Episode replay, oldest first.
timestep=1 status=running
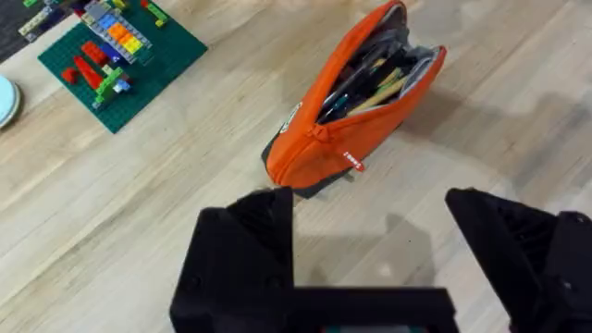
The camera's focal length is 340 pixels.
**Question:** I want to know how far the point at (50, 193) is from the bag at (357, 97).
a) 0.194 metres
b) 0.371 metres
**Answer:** b) 0.371 metres

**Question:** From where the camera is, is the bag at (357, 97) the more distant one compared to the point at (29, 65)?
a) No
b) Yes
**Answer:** a) No

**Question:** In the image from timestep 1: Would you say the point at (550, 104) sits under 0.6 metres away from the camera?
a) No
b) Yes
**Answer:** b) Yes

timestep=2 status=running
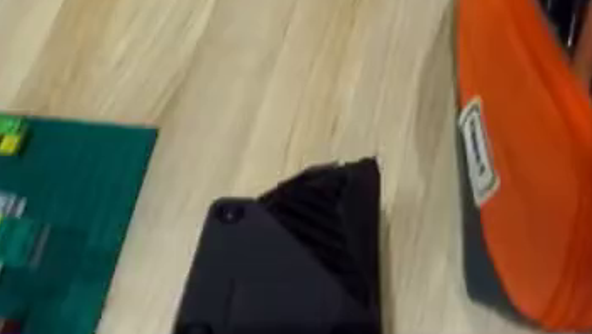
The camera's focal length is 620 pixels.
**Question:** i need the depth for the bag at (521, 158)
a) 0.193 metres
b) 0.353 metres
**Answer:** a) 0.193 metres

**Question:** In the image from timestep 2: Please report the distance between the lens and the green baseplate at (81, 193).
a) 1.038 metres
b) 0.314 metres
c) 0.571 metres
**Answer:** b) 0.314 metres

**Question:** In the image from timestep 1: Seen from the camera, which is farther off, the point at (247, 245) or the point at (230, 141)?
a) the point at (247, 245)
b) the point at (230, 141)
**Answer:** b) the point at (230, 141)

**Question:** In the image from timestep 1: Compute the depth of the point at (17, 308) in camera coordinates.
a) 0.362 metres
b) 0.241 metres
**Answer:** a) 0.362 metres

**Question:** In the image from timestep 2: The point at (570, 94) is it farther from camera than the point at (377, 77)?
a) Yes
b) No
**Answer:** b) No

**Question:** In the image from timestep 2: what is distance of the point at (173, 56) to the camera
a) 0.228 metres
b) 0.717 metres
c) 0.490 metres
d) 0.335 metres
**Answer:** d) 0.335 metres

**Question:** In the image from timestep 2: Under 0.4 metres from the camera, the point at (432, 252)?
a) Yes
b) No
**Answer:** a) Yes

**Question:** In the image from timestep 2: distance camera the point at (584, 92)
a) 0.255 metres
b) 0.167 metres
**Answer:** b) 0.167 metres

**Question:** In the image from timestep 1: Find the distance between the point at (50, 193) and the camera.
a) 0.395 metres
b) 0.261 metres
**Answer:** a) 0.395 metres

